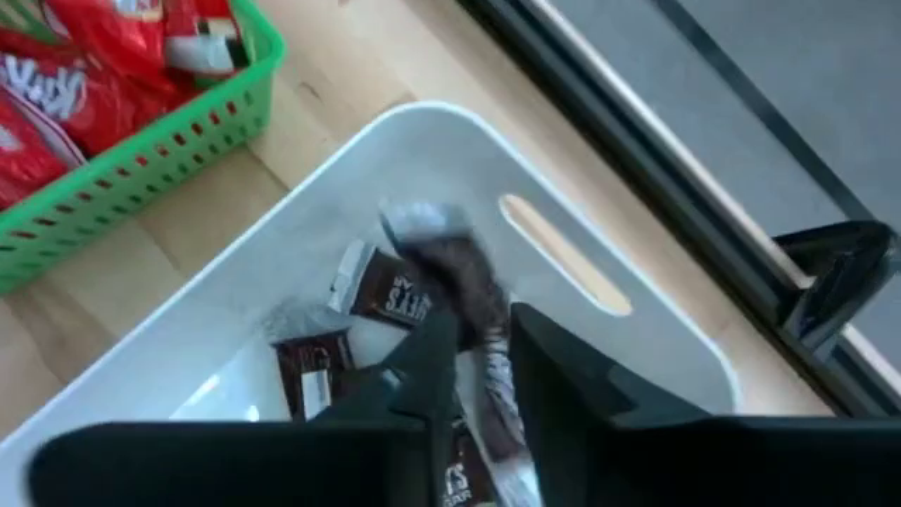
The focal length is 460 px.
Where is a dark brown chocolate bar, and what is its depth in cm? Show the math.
Location: (314, 357)
Edge pixels: (283, 383), (352, 367)
Size in pixels = √((352 − 283)² + (383 − 367)²) = 71 px
True size ≈ 2.7 cm
Depth = focal length × true size / size in pixels = 460 × 2.7 / 71 = 17.5 cm
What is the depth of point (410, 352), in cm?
7.8
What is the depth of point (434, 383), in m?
0.067
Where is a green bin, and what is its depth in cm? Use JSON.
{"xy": [54, 223], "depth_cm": 15.0}
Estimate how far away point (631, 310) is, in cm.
14.9
